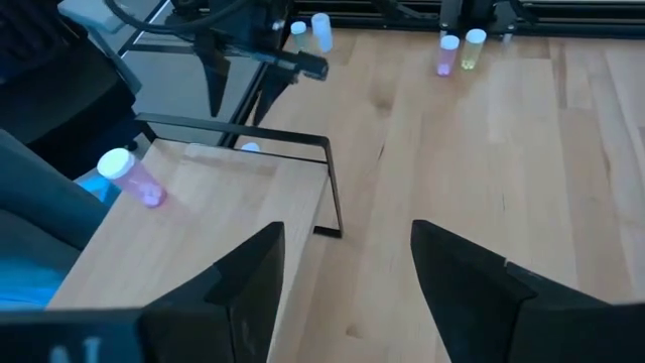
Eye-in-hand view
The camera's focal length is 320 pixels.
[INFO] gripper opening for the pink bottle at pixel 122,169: 3 centimeters
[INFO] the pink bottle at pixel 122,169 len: 7 centimeters
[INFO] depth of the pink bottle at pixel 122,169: 26 centimeters
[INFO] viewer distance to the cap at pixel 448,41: 50 centimeters
